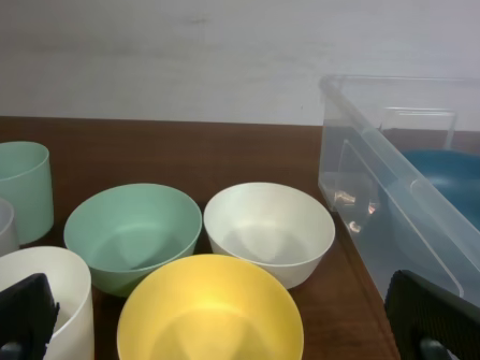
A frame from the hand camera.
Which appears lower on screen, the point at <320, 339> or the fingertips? the point at <320, 339>
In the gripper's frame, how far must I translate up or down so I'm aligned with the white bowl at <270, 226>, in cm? 15.1 cm down
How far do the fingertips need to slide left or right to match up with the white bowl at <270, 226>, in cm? 5.0 cm to the right
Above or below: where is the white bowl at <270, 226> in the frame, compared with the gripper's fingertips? above
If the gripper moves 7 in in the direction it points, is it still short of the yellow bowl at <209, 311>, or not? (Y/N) N
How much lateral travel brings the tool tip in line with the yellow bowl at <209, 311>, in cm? 1.1 cm to the left
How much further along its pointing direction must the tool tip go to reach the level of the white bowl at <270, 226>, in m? 0.242 m
